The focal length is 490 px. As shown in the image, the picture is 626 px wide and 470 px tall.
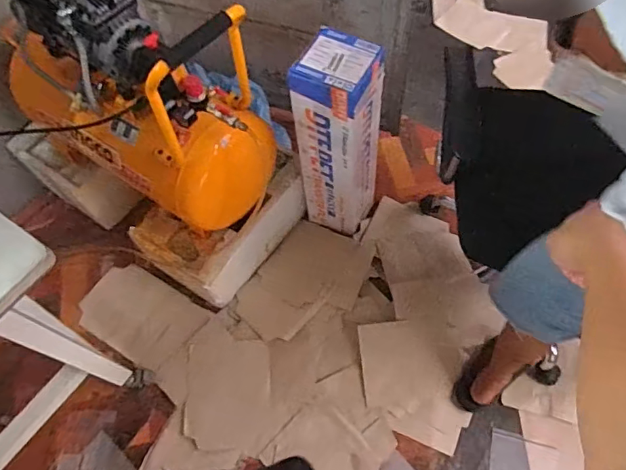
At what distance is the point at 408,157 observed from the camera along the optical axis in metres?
1.689

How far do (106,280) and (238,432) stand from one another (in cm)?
65.4

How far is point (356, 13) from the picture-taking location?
51.95 inches

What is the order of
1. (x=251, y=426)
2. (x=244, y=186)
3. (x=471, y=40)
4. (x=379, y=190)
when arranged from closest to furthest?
1. (x=244, y=186)
2. (x=251, y=426)
3. (x=379, y=190)
4. (x=471, y=40)

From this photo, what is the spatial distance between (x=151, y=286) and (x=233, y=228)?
0.456m

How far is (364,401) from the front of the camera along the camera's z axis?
4.337ft

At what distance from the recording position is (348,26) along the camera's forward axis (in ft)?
4.457

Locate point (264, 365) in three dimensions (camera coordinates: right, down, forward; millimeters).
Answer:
(-125, 361, 1369)

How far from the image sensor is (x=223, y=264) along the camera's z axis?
4.247 feet

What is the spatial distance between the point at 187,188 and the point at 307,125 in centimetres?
31.3

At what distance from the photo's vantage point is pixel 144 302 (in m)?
1.574

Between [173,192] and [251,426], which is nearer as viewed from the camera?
[173,192]

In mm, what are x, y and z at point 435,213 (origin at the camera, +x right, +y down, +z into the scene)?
(418, -73, 1587)

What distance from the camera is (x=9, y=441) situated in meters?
1.153

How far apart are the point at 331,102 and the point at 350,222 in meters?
0.569

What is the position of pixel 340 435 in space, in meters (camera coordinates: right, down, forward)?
(0.079, 0.529, 1.289)

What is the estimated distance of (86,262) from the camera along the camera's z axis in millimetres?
1620

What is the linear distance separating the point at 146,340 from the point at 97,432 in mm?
263

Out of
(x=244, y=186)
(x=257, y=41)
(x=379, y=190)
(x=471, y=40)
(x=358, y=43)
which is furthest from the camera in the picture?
(x=471, y=40)

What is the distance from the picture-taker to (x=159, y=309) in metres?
1.555

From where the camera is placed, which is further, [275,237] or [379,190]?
[379,190]

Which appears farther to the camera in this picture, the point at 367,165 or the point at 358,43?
the point at 367,165

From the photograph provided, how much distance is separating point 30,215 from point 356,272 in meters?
1.084
